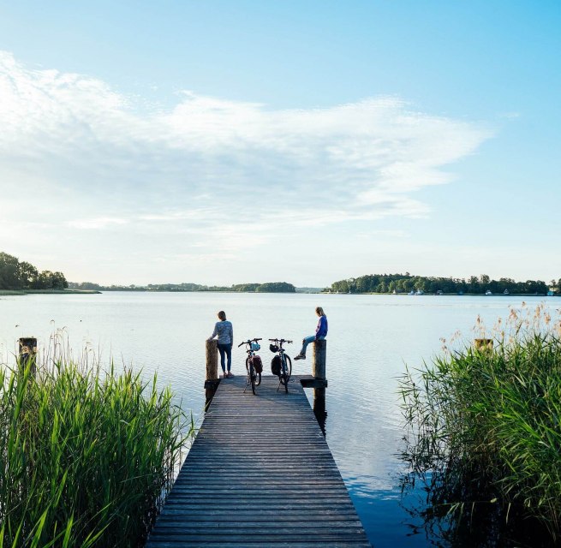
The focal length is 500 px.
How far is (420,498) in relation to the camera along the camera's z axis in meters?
9.88

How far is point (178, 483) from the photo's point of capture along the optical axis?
7.17 m

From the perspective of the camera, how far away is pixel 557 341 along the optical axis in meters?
9.35

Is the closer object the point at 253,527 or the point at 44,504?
the point at 44,504

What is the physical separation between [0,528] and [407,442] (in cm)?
1111

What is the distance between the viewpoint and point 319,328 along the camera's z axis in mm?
14797

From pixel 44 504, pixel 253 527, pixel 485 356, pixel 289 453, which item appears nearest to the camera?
pixel 44 504

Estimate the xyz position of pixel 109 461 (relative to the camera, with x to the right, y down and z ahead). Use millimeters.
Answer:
(-2033, 2231, 5945)

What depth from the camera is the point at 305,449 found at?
28.7 feet

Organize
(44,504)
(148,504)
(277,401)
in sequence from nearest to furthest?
(44,504) → (148,504) → (277,401)

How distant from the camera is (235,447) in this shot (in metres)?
8.87

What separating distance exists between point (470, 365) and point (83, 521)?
296 inches

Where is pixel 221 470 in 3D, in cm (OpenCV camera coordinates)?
(-91, 302, 770)

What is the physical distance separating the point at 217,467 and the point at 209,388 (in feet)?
23.2

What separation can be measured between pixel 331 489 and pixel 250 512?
1.31 meters

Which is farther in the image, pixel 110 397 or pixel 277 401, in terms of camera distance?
pixel 277 401

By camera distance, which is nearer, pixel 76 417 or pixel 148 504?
pixel 76 417

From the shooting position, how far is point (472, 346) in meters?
11.1

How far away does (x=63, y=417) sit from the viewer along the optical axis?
591cm

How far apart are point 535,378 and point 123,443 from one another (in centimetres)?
694

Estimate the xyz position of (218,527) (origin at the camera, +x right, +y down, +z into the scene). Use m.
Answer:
(-0.71, 2.94, 5.80)

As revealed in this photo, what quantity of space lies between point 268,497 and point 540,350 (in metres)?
5.78

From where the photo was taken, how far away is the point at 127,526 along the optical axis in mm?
5789
